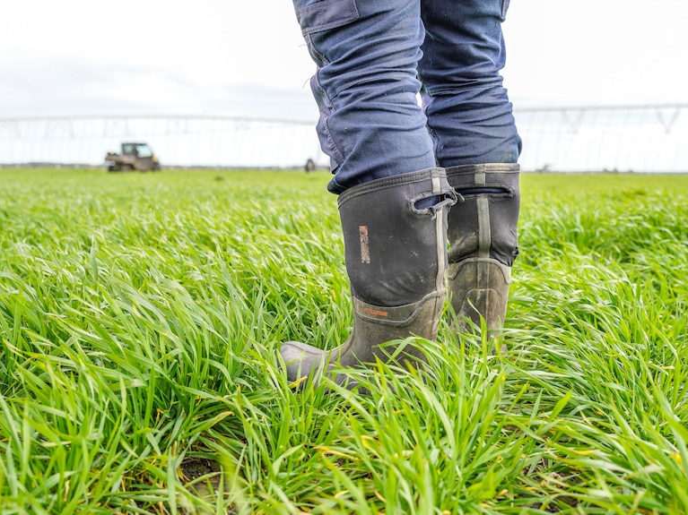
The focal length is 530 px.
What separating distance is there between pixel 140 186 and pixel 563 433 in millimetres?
9106

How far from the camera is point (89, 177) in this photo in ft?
49.3

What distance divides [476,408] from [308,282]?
97 centimetres

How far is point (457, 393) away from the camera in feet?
3.80

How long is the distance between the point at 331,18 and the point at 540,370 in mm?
1081

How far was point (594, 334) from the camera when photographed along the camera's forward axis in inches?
60.7

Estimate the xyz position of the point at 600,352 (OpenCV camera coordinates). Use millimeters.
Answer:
(725, 269, 1491)

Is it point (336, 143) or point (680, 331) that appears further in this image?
point (680, 331)

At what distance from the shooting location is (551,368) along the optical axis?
1.41 metres

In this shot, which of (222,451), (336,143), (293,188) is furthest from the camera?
(293,188)

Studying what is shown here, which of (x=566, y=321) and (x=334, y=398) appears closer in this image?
(x=334, y=398)

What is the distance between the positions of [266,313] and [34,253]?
4.53 feet

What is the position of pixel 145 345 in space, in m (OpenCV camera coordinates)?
(-0.46, 0.20, 1.25)

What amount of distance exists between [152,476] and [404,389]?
562mm

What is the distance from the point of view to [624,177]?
2539cm

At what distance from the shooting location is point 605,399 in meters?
1.29

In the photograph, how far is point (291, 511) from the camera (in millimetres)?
917

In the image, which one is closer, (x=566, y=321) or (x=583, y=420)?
(x=583, y=420)

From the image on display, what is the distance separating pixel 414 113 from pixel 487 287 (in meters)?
0.62

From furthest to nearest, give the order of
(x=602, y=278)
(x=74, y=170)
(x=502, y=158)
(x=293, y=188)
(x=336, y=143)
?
(x=74, y=170) → (x=293, y=188) → (x=602, y=278) → (x=502, y=158) → (x=336, y=143)

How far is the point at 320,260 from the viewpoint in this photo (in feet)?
8.38

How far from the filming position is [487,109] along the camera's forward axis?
1612 millimetres

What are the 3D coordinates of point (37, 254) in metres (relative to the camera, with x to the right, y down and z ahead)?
(-1.40, -0.01, 2.47)
